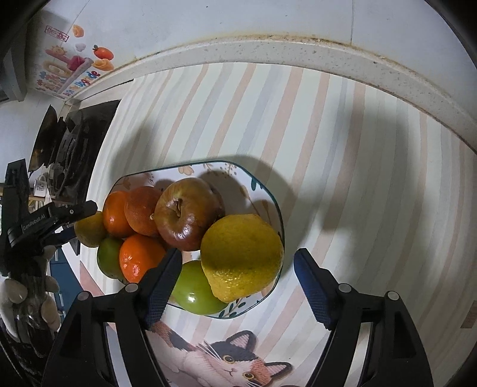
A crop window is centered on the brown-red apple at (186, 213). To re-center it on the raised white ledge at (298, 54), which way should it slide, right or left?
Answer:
right
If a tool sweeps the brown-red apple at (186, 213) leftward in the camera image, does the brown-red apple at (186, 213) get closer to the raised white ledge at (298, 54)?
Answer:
no
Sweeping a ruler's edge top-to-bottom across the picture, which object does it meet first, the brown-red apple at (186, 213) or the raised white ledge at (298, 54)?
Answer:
the raised white ledge
